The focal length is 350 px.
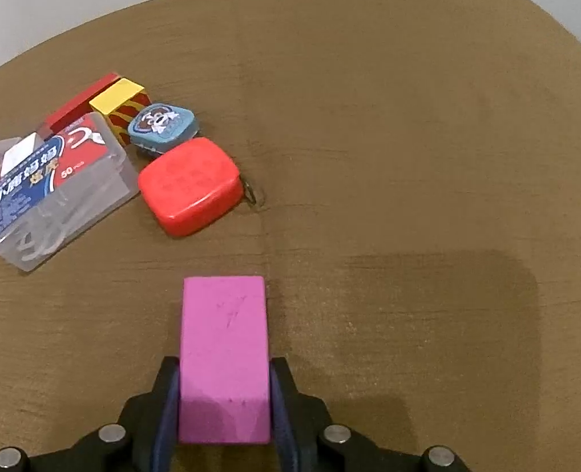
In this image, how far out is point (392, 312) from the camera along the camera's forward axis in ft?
0.47

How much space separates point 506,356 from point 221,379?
0.406 feet

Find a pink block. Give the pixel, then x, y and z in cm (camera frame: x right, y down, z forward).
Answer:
(223, 352), at (-2.1, 3.7, 10.6)

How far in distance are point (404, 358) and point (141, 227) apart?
5.65 inches

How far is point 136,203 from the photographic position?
182 mm

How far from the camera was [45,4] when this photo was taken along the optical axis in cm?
31.8

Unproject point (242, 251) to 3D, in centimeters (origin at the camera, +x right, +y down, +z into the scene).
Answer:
(-2.3, 0.7, 16.4)

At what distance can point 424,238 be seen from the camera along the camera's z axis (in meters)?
0.16

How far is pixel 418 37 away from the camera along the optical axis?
273 millimetres

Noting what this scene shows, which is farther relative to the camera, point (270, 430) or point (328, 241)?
point (328, 241)

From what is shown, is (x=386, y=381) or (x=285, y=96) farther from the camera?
(x=285, y=96)

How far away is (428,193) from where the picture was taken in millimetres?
178

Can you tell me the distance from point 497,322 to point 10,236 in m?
0.25

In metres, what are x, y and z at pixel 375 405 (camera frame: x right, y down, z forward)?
(0.036, 0.065, 0.123)

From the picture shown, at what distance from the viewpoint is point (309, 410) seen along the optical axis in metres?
0.09

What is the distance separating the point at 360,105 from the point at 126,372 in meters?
0.21

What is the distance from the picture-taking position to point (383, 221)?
0.17 meters

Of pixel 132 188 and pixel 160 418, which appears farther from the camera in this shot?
pixel 132 188
